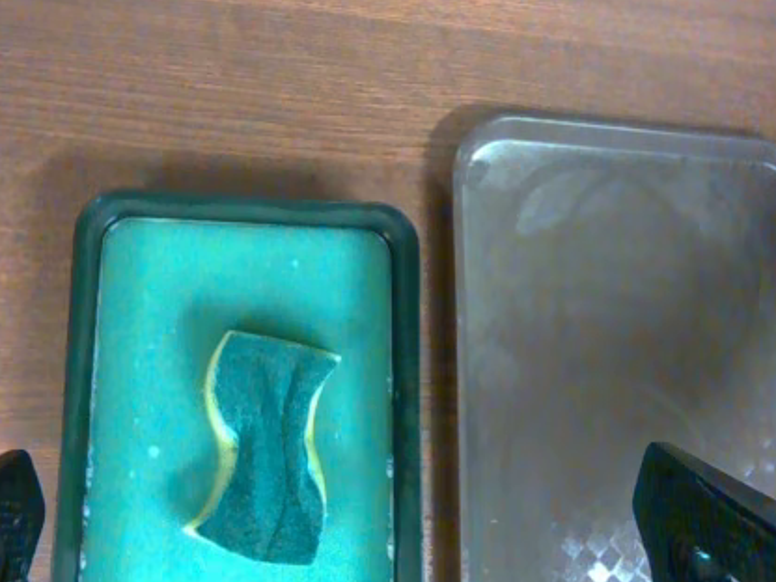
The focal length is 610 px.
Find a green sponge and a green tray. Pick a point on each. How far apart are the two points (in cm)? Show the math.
Green sponge: pixel (260, 517), depth ≈ 31.9 cm
Green tray: pixel (124, 204), depth ≈ 34.2 cm
Difference across the image ≈ 18.6 cm
Depth difference = 34.2 - 31.9 = 2.3 cm
Straight-line distance = √(difference across the image² + depth difference²) = √(18.6² + 2.3²) = 18.7 cm
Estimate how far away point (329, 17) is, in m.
0.417
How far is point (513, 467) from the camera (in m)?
0.380
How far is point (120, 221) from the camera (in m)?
0.354
